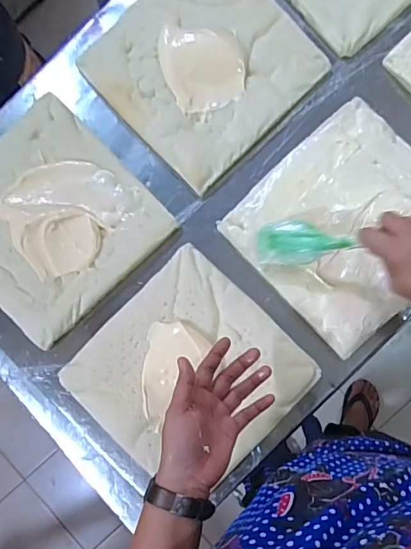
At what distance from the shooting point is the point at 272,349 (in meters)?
0.584

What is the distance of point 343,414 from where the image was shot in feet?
4.212

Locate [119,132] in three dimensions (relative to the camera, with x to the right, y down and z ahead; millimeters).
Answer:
(-111, -183, 701)

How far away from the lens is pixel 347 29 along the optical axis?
66.9 cm

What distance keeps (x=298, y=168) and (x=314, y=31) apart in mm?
199

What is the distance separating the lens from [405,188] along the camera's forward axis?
0.593 metres

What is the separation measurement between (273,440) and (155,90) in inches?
19.57

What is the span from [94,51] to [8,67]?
976 millimetres

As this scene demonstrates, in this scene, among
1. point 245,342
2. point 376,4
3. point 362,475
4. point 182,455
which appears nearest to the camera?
point 362,475

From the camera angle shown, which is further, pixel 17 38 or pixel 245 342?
pixel 17 38

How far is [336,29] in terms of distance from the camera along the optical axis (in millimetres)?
672

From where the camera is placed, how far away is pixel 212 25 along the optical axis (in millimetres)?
694

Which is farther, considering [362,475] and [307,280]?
[307,280]

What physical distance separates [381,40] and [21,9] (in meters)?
1.543

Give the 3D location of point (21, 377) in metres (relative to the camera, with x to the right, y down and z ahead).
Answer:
(-0.247, 0.147, 0.648)

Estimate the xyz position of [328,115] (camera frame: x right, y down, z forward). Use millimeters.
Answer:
(175, -211, 665)

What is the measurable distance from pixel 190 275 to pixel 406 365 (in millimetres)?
971

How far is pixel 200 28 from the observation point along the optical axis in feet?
2.279

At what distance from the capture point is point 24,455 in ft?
4.782

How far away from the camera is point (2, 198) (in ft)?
2.254

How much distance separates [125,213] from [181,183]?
0.288ft

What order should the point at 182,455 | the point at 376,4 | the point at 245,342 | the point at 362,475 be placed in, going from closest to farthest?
the point at 362,475, the point at 182,455, the point at 245,342, the point at 376,4
